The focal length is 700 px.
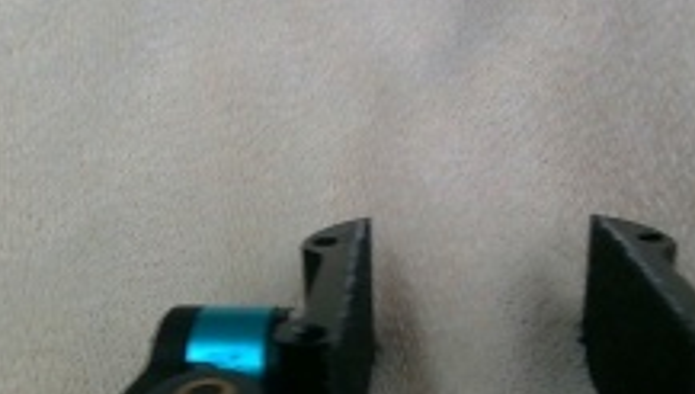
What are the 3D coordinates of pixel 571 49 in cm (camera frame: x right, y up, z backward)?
(5.2, 3.4, -16.1)

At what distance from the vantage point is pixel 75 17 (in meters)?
0.19

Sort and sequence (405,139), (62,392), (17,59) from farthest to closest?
(17,59), (405,139), (62,392)

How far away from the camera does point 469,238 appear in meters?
0.13

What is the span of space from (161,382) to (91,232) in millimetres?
89

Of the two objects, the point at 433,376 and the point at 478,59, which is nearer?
the point at 433,376

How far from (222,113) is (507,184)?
0.242 ft

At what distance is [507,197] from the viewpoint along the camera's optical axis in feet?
0.45

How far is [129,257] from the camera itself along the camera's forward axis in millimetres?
149

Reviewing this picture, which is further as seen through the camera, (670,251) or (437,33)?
(437,33)

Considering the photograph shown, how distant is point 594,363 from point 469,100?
0.251 ft

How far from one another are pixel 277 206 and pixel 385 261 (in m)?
0.03

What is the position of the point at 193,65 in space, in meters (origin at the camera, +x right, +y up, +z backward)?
(-0.038, 0.033, -0.182)

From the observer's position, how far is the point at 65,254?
0.16 meters

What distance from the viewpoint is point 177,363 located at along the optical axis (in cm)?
7.9

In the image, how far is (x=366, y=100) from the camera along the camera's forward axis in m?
0.17

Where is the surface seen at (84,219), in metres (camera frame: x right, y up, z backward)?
(-0.058, -0.005, -0.162)

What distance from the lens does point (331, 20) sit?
0.18 metres

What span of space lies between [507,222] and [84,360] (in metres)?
0.09

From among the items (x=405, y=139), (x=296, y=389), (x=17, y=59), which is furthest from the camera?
(x=17, y=59)

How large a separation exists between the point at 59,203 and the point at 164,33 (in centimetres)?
5.2

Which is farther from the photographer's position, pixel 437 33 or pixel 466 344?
pixel 437 33

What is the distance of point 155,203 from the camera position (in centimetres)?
16.0
